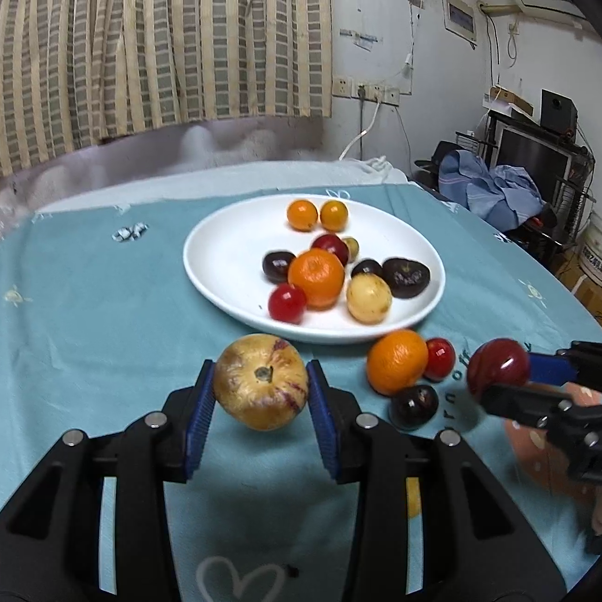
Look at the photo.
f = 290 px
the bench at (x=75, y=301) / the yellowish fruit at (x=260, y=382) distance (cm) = 24.3
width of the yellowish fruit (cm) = 3.7
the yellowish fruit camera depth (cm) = 10.3
